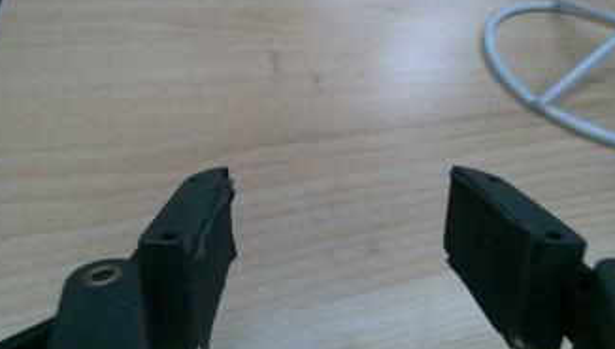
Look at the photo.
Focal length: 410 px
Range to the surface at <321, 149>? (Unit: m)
0.188m
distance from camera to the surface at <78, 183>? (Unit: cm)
16.2cm
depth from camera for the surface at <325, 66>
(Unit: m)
0.225m
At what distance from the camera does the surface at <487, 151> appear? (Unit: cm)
20.0cm
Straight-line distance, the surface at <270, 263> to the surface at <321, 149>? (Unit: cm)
6.1cm
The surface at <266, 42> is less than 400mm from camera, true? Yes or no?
yes
